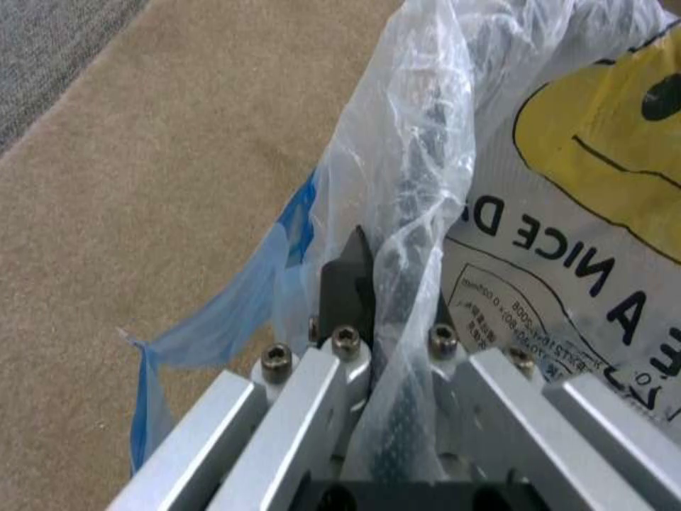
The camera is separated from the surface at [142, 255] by 37.8 centimetres.
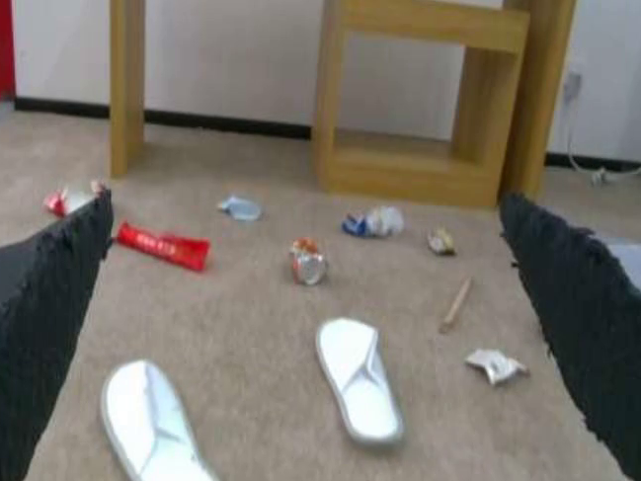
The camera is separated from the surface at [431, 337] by 95.7 centimetres.
